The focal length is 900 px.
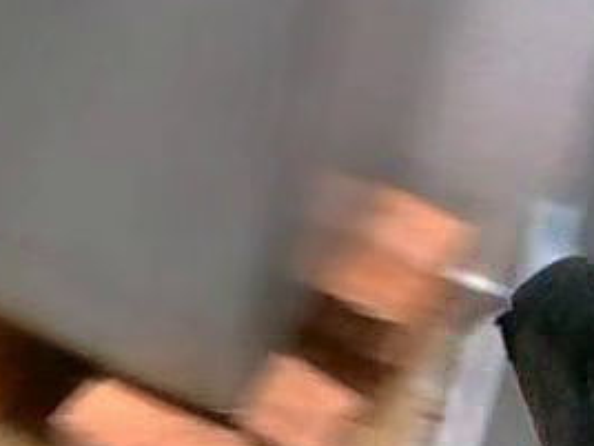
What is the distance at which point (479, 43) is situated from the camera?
93.4 centimetres

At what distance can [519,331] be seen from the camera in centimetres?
10.5

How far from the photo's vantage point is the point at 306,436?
78.1 cm

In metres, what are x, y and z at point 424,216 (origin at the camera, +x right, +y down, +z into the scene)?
(0.130, -0.006, 0.972)

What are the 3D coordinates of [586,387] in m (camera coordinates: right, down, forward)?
(0.027, 0.016, 0.090)

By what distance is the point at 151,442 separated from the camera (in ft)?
2.513

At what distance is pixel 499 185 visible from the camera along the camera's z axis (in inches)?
39.70

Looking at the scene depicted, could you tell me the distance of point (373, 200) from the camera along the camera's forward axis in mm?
944

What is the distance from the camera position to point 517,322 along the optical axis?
106 mm

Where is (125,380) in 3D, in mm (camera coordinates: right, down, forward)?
(-160, 146, 803)

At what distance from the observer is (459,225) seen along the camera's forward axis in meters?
0.975

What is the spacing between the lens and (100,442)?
2.498 ft
